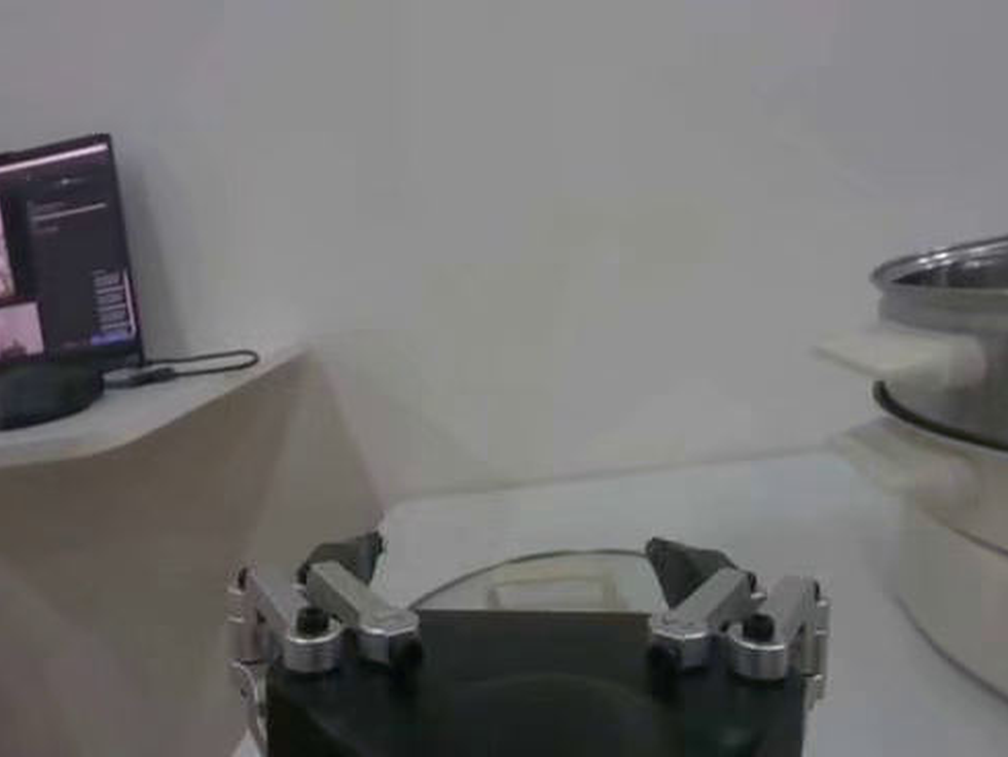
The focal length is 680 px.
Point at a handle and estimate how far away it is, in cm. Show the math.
Position in the image: (914, 358)
Edge pixels: (818, 345), (985, 368)
Apparent span = √((985 − 818)² + (368 − 345)²) = 169 px
Actual span ≈ 8.3 cm
Depth = focal length × actual span / apparent span = 680 × 8.3 / 169 = 33.4 cm
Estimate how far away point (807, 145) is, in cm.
66.4
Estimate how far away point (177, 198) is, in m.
0.77
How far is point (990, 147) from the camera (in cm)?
63.9
